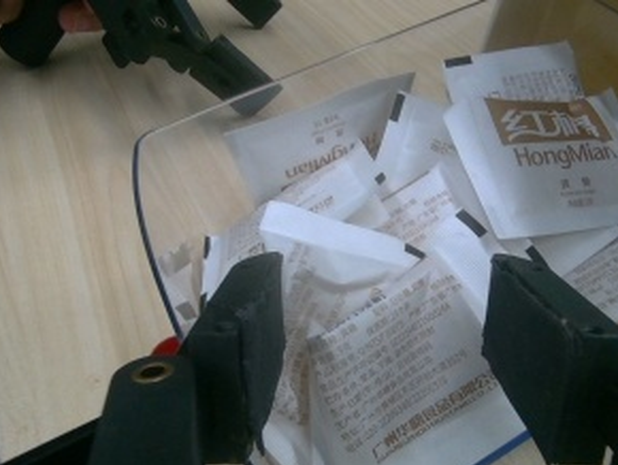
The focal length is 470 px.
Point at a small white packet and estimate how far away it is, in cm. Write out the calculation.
Pixel: (516, 73)
Opposite edges: (448, 87), (576, 69)
Size in pixels = sqrt((576 - 448)^2 + (87 - 69)^2) = 129 px
True size ≈ 4.7 cm
Distance = focal length * true size / size in pixels = 470 * 4.7 / 129 = 17.1 cm
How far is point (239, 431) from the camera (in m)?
0.071
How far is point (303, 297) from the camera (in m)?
0.110
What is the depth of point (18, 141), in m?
0.214
